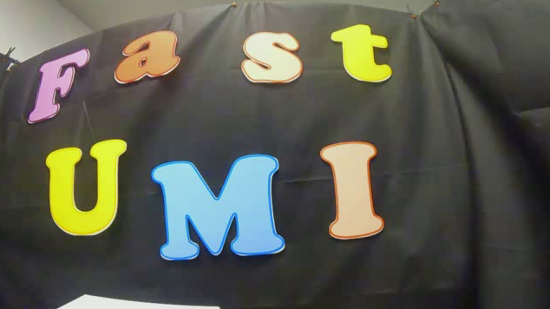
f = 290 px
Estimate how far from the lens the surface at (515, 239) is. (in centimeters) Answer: 42.3
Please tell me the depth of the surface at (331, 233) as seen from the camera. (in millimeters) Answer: 655
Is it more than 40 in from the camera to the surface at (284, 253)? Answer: No
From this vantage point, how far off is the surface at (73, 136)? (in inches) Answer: 28.1
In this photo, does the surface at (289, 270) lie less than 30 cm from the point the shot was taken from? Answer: No
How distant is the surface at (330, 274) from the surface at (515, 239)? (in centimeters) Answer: 48.4
